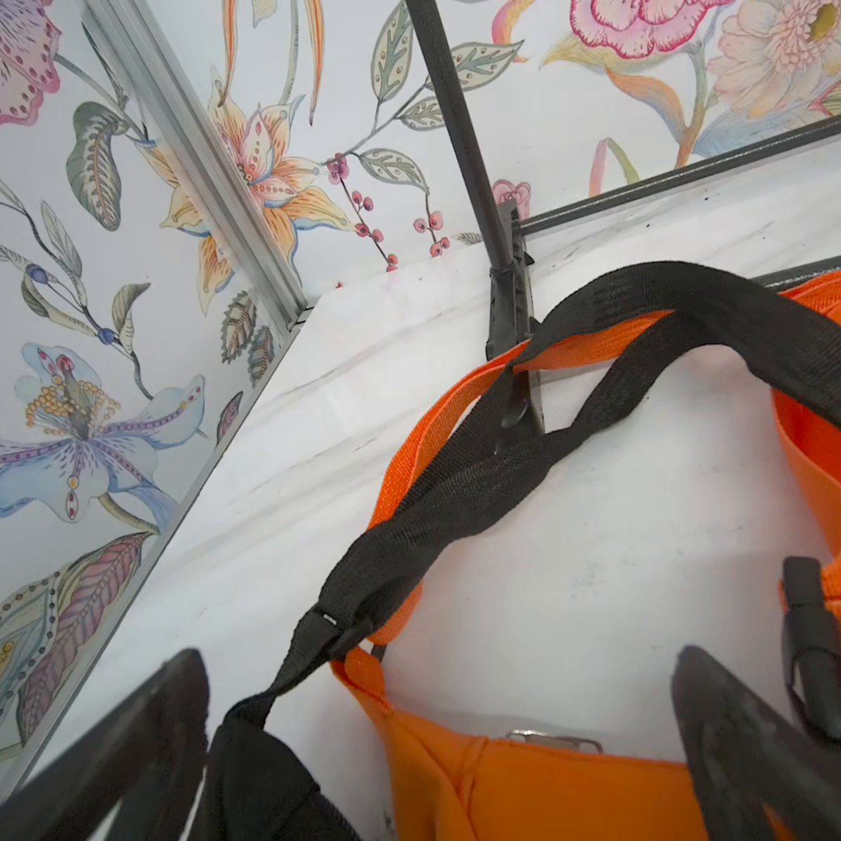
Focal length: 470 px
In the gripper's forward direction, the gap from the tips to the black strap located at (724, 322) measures 12.2 cm.
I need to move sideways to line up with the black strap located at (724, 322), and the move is 11.3 cm to the right.
